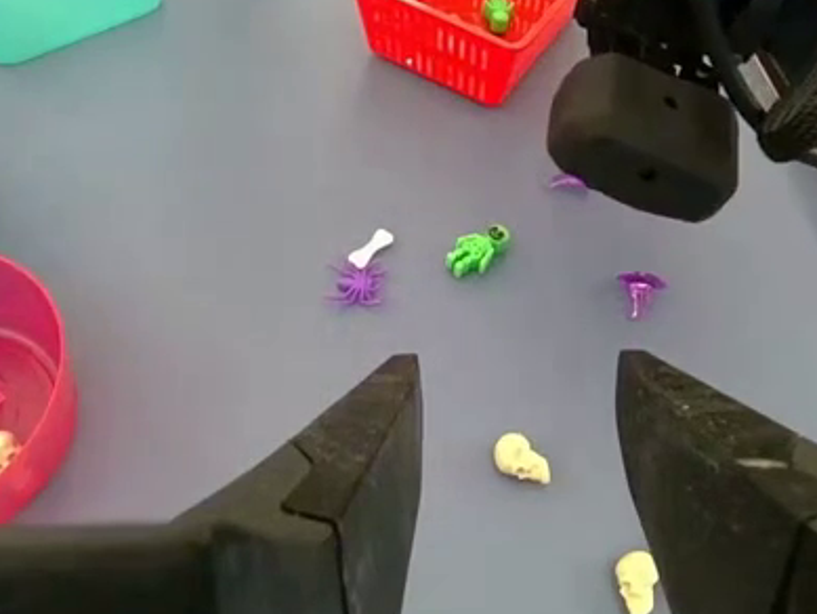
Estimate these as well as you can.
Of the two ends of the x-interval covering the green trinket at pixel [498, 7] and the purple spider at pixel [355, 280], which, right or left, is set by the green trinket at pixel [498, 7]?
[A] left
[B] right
[B] right
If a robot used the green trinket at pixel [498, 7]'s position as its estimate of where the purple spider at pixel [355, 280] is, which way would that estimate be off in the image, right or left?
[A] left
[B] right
[B] right
